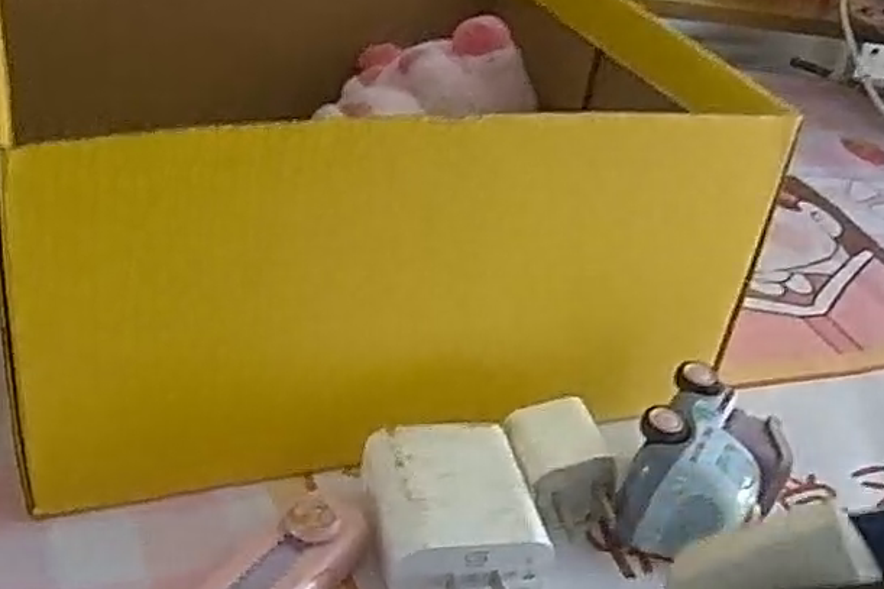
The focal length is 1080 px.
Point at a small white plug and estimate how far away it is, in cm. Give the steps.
Pixel: (563, 449)
Endpoints: (543, 405), (597, 539)
Size in the image = sqrt((597 - 543)^2 + (539 - 405)^2) = 144 px
Physical size ≈ 4.5 cm
Distance from the camera = focal length * physical size / size in the image = 1080 * 4.5 / 144 = 33.8 cm
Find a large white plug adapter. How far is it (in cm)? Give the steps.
Pixel: (450, 515)
Endpoints: (376, 541), (536, 508)
Size in the image = sqrt((536 - 376)^2 + (541 - 508)^2) = 163 px
Physical size ≈ 4.5 cm
Distance from the camera = focal length * physical size / size in the image = 1080 * 4.5 / 163 = 29.8 cm
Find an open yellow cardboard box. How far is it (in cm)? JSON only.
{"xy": [363, 261], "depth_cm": 28.7}
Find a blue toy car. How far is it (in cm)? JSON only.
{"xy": [696, 465], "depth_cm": 30.7}
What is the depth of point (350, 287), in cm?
29.1
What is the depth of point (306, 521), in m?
0.294
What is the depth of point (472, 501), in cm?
29.8
